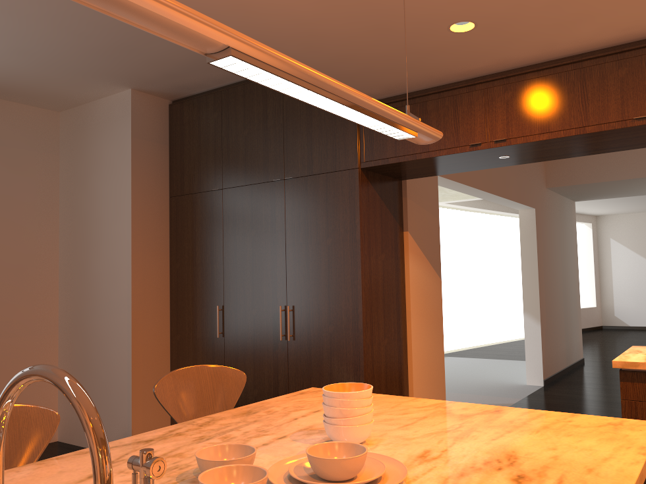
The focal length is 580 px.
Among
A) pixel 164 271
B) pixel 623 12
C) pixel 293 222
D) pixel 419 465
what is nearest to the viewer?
pixel 419 465

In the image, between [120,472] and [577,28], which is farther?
[577,28]

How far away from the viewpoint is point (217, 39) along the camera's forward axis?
3.88 feet

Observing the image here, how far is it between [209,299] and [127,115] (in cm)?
167

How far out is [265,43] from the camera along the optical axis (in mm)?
3023

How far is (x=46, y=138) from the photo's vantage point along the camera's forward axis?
5.32 m

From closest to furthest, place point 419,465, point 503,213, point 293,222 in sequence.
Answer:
point 419,465 → point 293,222 → point 503,213

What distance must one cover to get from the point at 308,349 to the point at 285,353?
22cm

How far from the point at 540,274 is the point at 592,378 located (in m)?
1.65

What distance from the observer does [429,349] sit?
466 centimetres

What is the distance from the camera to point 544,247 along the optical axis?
7777 millimetres

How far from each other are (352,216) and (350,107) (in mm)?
2423

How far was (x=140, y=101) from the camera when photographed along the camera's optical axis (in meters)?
4.91

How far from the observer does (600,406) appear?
20.0ft

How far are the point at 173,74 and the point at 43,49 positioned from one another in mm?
926

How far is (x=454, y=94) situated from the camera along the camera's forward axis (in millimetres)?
3644

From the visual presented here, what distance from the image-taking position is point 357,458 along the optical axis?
124 centimetres

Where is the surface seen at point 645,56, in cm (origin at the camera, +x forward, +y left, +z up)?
(305, -168, 97)

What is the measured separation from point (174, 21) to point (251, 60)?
21cm

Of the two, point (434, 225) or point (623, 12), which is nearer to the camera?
point (623, 12)

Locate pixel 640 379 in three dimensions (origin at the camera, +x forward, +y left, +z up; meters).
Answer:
(2.97, -1.62, -0.70)

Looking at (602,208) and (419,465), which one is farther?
(602,208)

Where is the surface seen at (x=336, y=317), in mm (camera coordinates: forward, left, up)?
(4048, -94, -521)
